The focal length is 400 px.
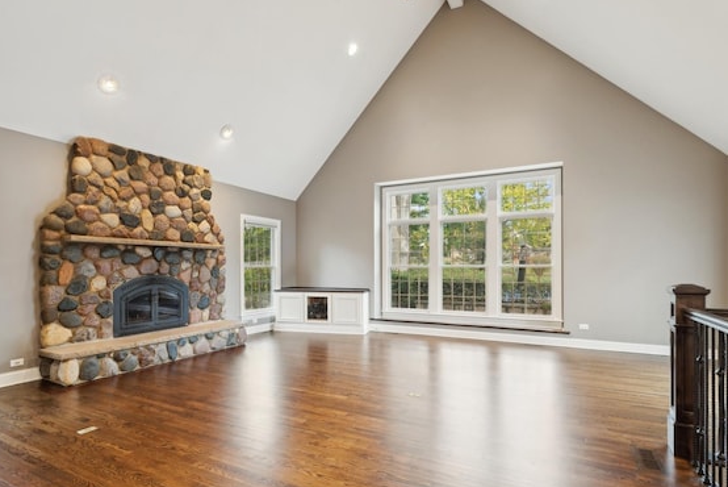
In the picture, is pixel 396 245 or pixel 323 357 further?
pixel 396 245

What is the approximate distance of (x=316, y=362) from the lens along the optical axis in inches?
194

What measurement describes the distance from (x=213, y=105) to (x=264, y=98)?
73 cm

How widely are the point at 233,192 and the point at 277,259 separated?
1571 mm

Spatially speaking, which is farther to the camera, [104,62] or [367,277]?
[367,277]

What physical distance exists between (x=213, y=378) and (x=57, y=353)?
1539mm

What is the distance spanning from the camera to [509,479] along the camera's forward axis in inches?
87.3

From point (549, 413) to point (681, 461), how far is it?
2.97 ft

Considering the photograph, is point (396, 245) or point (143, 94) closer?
point (143, 94)

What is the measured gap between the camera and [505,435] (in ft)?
9.18

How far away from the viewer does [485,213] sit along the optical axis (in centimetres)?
659

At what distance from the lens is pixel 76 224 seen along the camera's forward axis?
4432mm

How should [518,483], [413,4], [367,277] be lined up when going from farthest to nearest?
1. [367,277]
2. [413,4]
3. [518,483]

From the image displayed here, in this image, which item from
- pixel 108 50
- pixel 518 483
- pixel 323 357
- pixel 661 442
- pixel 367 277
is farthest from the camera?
pixel 367 277

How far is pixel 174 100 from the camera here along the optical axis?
489 centimetres

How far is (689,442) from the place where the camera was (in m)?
2.43

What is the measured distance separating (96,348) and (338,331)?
362 centimetres

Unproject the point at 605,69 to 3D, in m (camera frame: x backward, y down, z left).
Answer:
(-5.27, -2.24, -3.12)

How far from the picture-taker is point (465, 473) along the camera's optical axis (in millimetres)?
2291

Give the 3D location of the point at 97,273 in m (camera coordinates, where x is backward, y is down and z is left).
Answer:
(-4.70, 0.35, 3.09)

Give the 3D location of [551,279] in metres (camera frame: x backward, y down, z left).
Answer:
(-6.05, 0.55, -2.82)

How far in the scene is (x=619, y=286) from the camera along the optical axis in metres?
5.45

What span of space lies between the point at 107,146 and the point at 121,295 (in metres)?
1.78
